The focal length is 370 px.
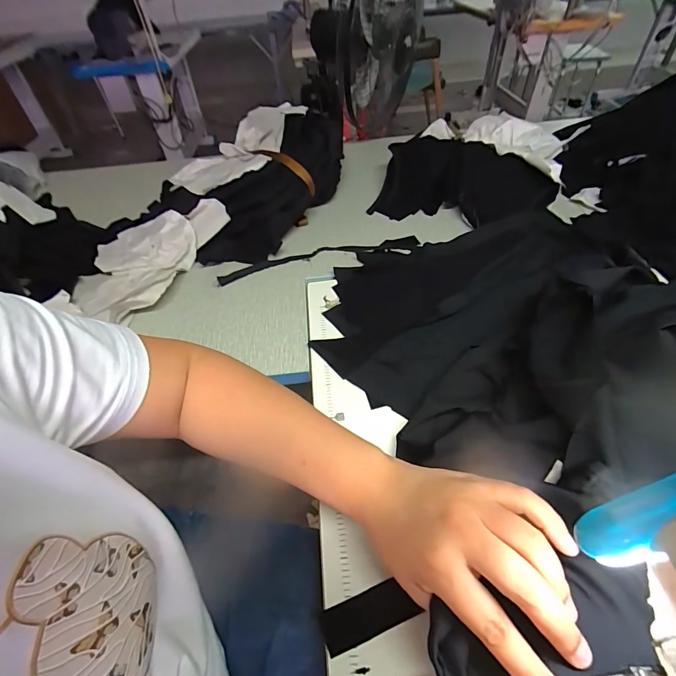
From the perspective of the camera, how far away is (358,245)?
0.706 meters

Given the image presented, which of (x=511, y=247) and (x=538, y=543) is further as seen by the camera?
(x=511, y=247)

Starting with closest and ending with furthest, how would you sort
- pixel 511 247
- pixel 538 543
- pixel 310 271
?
pixel 538 543 → pixel 511 247 → pixel 310 271

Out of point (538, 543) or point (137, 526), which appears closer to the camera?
point (538, 543)

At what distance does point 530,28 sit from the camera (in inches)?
79.41

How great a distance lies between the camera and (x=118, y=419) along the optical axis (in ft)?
0.964

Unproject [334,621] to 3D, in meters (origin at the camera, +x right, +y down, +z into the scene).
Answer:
(-0.003, 0.243, 0.320)

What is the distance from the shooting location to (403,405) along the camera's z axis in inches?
17.62

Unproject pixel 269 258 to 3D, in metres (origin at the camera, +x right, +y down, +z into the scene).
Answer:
(-0.132, -0.151, 0.711)

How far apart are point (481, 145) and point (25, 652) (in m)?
0.923

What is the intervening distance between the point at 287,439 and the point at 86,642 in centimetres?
16.7

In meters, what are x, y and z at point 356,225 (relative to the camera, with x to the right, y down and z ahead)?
(0.040, -0.236, 0.784)

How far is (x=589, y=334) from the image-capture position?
32.8 centimetres

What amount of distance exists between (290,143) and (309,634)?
78.8 cm

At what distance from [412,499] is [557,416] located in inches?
7.50

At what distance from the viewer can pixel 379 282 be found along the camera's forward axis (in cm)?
61.1

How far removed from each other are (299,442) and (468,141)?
2.518 feet

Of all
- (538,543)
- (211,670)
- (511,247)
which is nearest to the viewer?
(538,543)

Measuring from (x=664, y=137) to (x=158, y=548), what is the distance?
100.2cm

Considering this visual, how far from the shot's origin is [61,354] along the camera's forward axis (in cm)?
25.1

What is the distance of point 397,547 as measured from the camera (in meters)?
0.243

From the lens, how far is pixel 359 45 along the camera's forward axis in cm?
89.9

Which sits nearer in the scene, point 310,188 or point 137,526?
point 137,526
